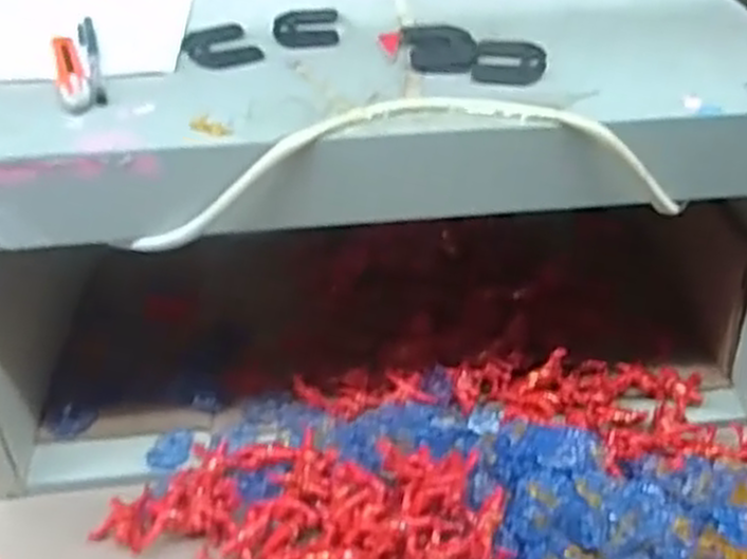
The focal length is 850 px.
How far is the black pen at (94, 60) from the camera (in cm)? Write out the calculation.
Edges: (84, 17), (99, 105)
Real size parallel to the image plane: about 6.1 cm
Size in pixels = sqrt((99 - 84)^2 + (105 - 17)^2) = 89 px
Distance from the camera = focal length * real size / size in pixels = 850 * 6.1 / 89 = 58.3 cm
